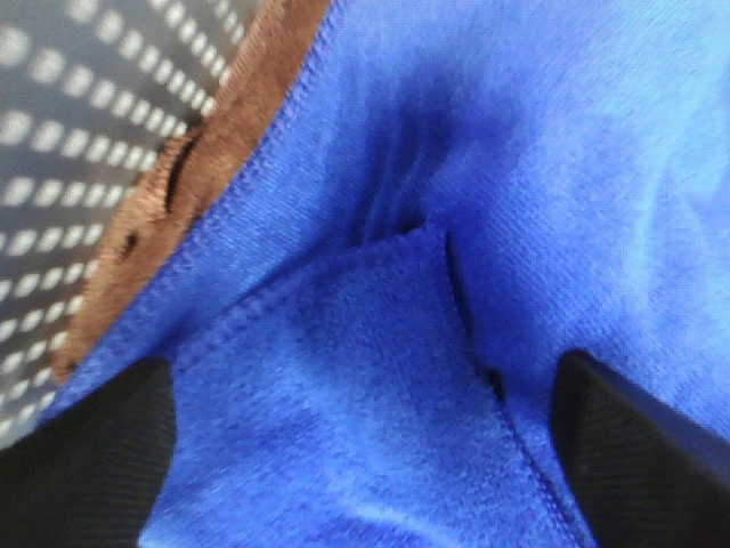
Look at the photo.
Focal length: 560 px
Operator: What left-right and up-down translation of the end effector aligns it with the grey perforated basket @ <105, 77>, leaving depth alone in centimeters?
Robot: 4.6 centimetres to the left, 6.5 centimetres up
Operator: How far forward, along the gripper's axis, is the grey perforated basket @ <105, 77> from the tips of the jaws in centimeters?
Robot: approx. 0.5 centimetres
